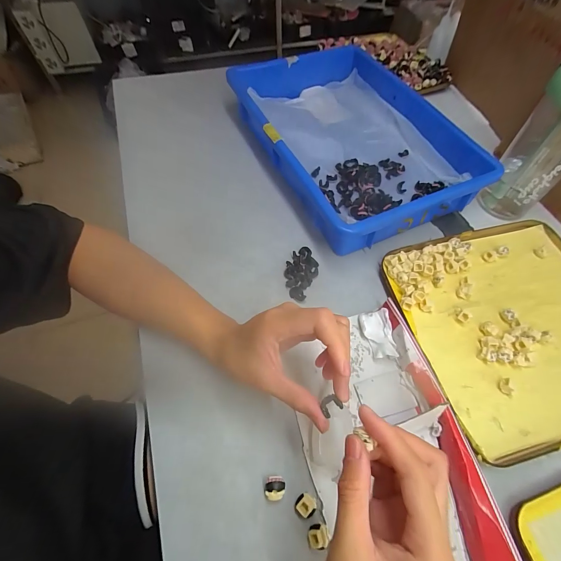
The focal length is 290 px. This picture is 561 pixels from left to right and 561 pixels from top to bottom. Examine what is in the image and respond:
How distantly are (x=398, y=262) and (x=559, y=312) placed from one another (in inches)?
7.49

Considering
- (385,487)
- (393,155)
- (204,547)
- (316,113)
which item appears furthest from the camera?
(316,113)

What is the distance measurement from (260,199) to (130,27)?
2079mm

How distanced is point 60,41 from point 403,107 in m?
1.993

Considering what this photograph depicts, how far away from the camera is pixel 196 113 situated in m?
0.539

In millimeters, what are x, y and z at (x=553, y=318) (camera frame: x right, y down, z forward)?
(313, 43, 305)

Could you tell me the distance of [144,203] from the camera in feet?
1.374

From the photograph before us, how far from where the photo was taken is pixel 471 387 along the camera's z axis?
0.272 meters

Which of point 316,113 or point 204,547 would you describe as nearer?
point 204,547

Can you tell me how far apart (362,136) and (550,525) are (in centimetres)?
50.8

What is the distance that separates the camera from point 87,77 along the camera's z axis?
188.0 cm

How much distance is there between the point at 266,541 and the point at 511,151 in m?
0.519

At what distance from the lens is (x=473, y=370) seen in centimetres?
28.2

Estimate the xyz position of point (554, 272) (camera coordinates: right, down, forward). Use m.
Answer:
(0.339, -0.009, 0.333)

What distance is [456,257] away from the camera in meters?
0.346

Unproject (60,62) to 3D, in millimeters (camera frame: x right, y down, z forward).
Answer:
(-1133, -1135, 1724)

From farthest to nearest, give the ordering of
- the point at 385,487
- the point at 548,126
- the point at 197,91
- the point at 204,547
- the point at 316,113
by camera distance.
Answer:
the point at 197,91, the point at 316,113, the point at 548,126, the point at 204,547, the point at 385,487

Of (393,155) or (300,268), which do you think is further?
(393,155)

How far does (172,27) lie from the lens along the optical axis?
183.1cm

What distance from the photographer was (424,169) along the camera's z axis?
0.430 m

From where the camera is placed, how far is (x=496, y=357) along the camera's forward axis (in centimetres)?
27.7

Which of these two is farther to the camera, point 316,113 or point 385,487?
point 316,113

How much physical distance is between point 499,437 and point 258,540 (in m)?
0.231
